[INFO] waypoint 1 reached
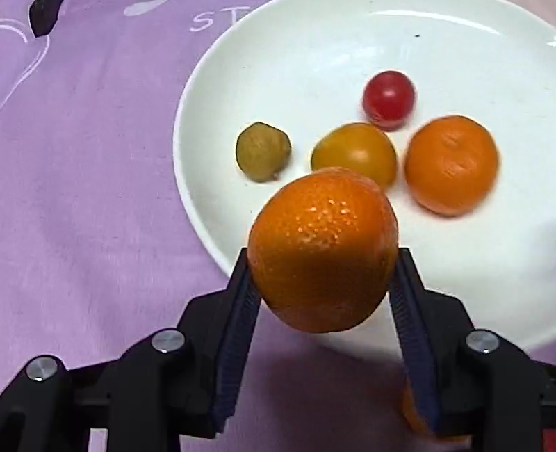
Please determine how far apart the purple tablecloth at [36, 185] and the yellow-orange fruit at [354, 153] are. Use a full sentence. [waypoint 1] A string stretched from the purple tablecloth at [36, 185] to the yellow-orange fruit at [354, 153] would measure 189 mm.
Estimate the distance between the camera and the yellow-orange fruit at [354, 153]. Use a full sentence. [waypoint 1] By my estimate, the yellow-orange fruit at [354, 153] is 182 mm from the camera.
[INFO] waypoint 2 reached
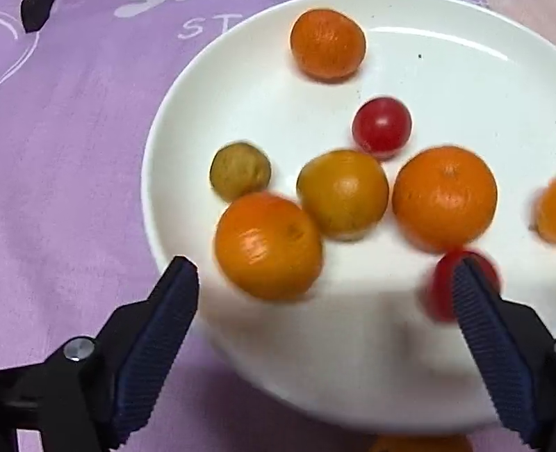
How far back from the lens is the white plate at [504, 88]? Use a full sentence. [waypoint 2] The white plate at [504, 88] appears at a camera distance of 228 mm.
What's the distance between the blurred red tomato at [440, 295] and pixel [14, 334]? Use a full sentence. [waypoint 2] From the blurred red tomato at [440, 295] to pixel [14, 334] it is 197 mm.
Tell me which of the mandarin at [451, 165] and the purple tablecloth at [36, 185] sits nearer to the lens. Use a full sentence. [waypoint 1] Between the mandarin at [451, 165] and the purple tablecloth at [36, 185], the one closer to the camera is the mandarin.
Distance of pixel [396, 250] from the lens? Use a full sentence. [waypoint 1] The range from the camera to pixel [396, 250] is 109 mm.
